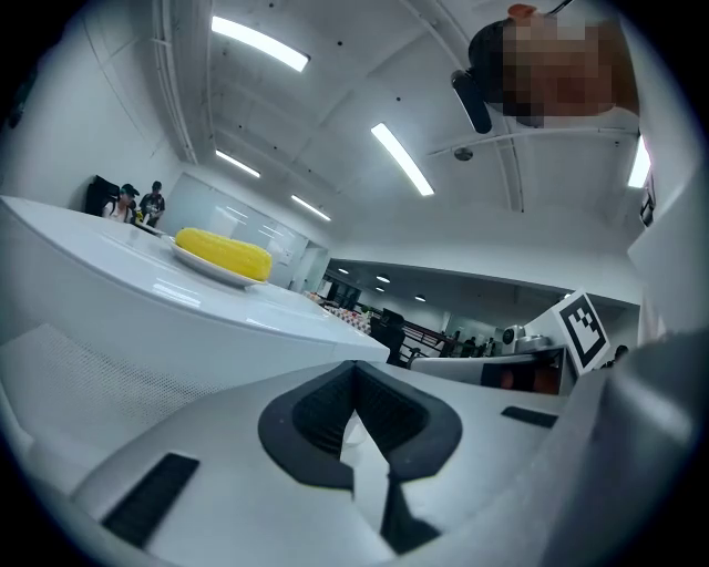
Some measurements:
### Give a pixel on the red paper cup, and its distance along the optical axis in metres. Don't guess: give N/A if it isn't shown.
N/A

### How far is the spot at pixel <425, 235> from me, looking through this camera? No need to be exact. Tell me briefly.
3.4 metres.

